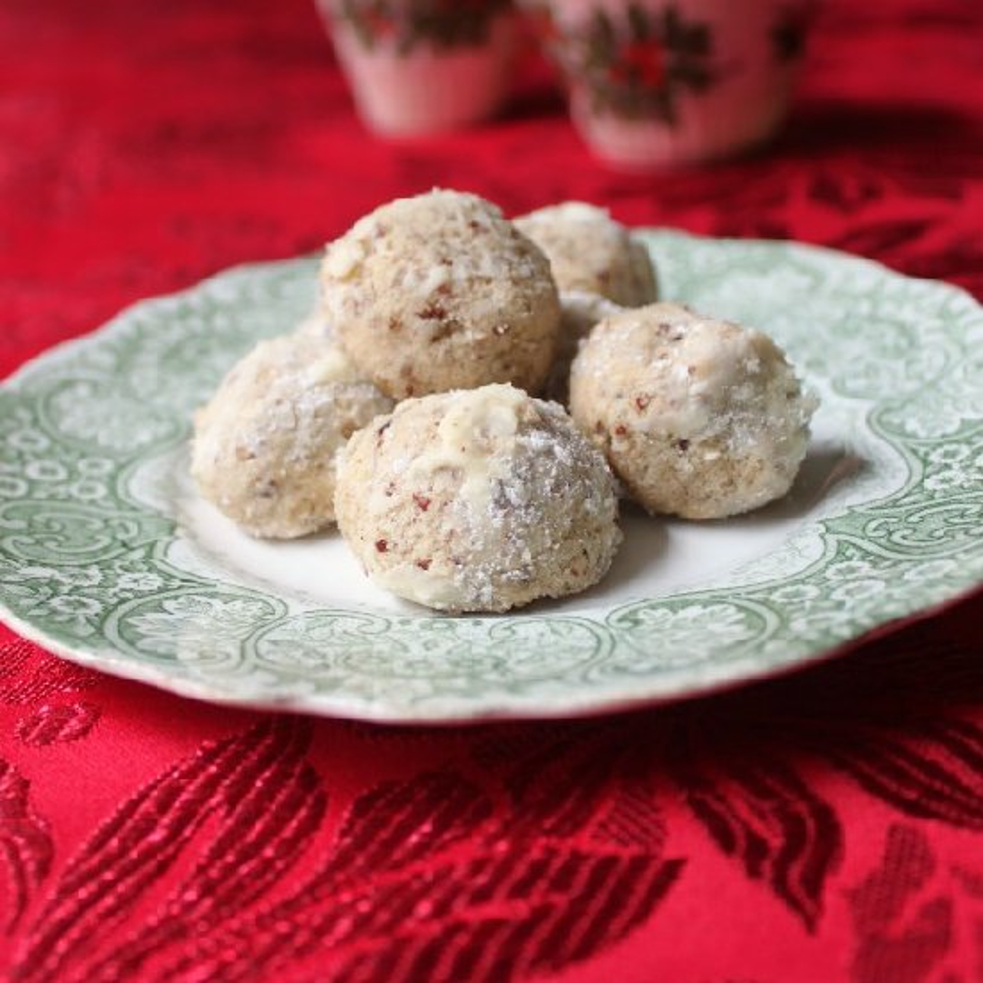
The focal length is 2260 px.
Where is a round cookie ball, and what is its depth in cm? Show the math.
Pixel: (478, 501)
Endpoints: (338, 487), (617, 515)
Apparent span = sqrt((617 - 338)^2 + (515 - 487)^2) = 280 px
Actual span ≈ 3.9 cm
Distance = focal length * actual span / apparent span = 2260 * 3.9 / 280 = 31.5 cm
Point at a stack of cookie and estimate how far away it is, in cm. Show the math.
Pixel: (476, 417)
Endpoints: (197, 422), (798, 390)
Apparent span = sqrt((798 - 197)^2 + (422 - 390)^2) = 602 px
Actual span ≈ 9.0 cm
Distance = focal length * actual span / apparent span = 2260 * 9.0 / 602 = 33.8 cm
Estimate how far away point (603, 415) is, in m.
0.337
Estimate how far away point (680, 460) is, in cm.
33.3
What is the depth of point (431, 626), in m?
0.310
